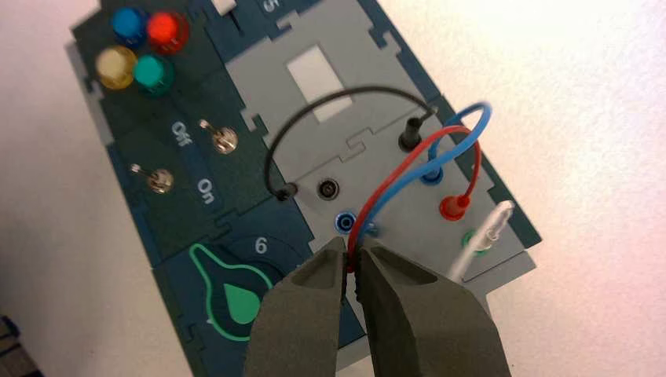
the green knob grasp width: 2.8 cm
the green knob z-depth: 22.9 cm
